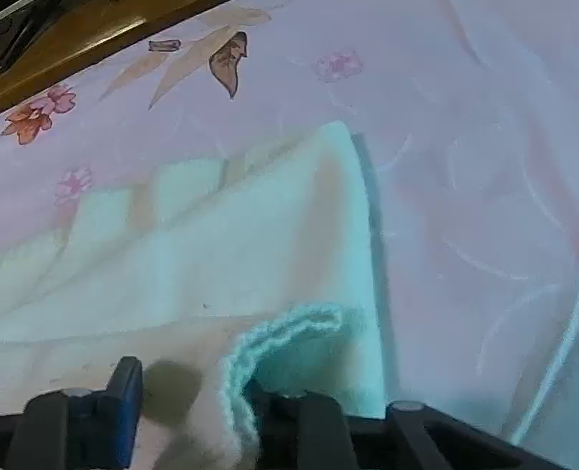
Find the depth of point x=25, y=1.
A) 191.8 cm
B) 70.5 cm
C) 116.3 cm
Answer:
B)
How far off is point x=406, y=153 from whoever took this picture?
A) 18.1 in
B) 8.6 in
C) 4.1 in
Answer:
B)
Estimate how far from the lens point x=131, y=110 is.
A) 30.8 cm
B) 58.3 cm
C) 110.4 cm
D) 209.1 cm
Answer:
A)
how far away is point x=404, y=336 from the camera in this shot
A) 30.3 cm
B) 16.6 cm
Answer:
B)
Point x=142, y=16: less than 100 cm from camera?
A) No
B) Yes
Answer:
B)
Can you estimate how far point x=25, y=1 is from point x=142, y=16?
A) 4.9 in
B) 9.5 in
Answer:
B)
